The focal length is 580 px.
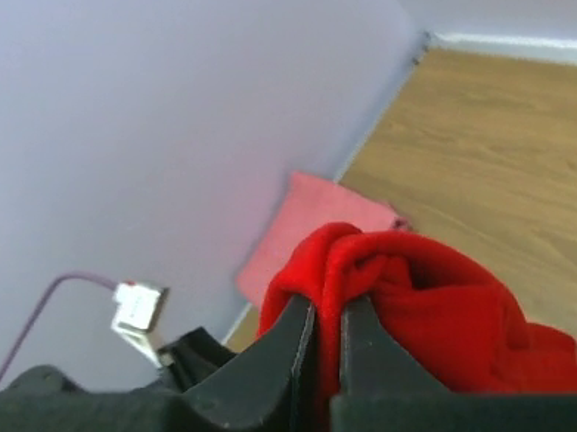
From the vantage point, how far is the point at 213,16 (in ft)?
2.64

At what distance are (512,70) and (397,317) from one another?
75.0cm

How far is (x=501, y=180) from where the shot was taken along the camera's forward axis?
70.4 centimetres

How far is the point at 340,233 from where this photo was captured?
0.14 m

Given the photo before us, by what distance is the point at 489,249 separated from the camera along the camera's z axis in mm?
666

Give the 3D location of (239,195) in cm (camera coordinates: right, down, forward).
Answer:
(-7.3, -3.2, 91.2)

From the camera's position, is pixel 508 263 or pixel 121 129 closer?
pixel 508 263

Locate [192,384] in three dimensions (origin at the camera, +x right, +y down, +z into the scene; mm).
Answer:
(-76, 135, 475)

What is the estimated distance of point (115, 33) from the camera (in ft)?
2.47

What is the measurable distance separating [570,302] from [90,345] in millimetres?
652

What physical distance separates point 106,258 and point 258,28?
390 millimetres

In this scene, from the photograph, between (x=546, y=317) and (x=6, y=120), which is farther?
(x=6, y=120)

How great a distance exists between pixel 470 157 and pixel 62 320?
0.60 meters

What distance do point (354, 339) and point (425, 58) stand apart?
0.90 m

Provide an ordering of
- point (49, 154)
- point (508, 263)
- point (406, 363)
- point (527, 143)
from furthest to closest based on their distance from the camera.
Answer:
1. point (49, 154)
2. point (527, 143)
3. point (508, 263)
4. point (406, 363)

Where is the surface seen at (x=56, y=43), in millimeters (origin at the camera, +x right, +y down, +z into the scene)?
(-275, -207, 725)

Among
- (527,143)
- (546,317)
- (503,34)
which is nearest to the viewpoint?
(546,317)

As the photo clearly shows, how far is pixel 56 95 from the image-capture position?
743mm

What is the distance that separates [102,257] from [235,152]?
0.24 metres

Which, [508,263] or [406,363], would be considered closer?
[406,363]

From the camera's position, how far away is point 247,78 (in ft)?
2.82

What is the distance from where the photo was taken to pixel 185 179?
0.86 meters

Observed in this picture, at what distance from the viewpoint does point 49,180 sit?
77.0cm
